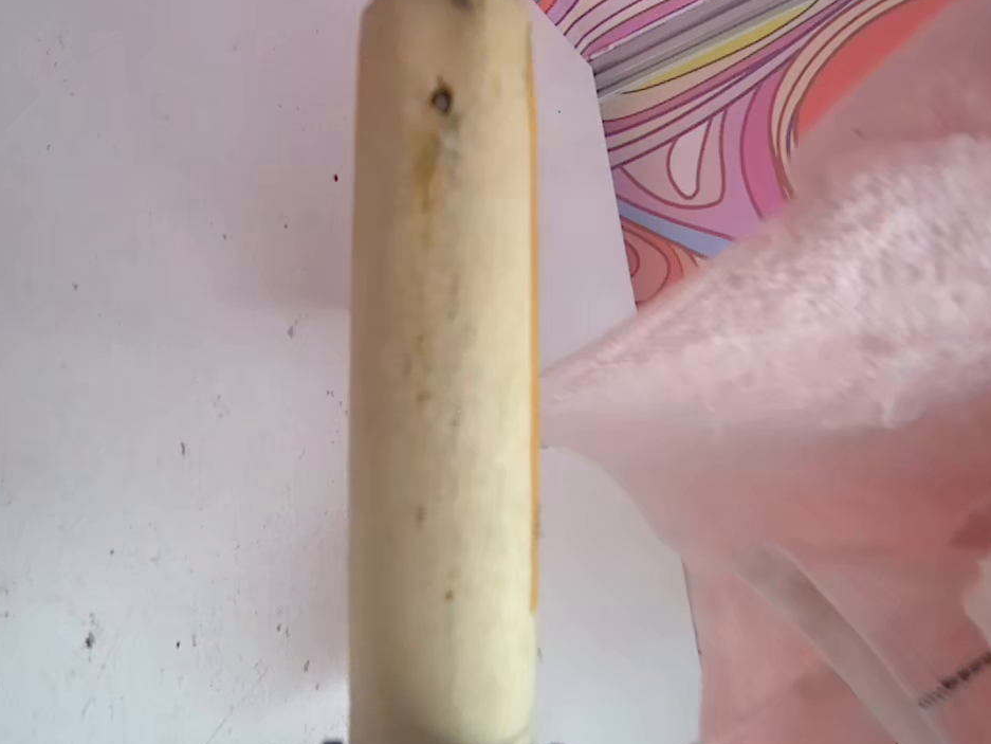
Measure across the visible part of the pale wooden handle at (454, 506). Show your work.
True size ≈ 2.2 cm
Opposite edges: (350, 505), (535, 507)
Size in pixels = sqrt((535 - 350)^2 + (507 - 505)^2) = 185 px
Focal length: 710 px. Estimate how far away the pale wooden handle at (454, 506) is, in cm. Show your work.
Distance from the camera = focal length * true size / size in pixels = 710 * 2.2 / 185 = 8.4 cm
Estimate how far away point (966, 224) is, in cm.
14.0
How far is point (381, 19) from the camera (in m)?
0.08
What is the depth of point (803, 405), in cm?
16.0
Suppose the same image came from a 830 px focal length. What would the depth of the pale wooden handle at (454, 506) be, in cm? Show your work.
Distance from the camera = focal length * true size / size in pixels = 830 * 2.2 / 185 = 9.9 cm
